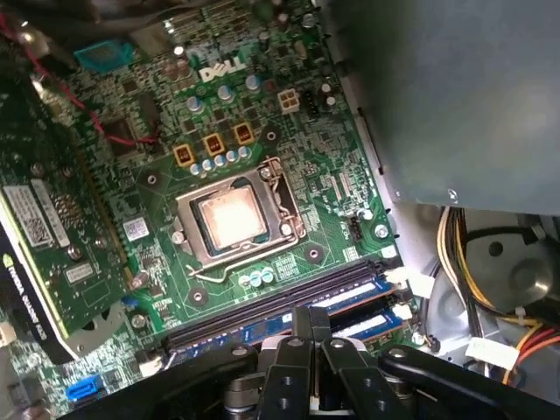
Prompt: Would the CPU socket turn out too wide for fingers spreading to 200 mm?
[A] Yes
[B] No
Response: [B]

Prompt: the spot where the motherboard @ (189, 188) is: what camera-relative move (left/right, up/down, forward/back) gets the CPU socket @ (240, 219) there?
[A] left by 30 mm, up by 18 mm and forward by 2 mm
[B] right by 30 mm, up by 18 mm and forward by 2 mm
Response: [A]

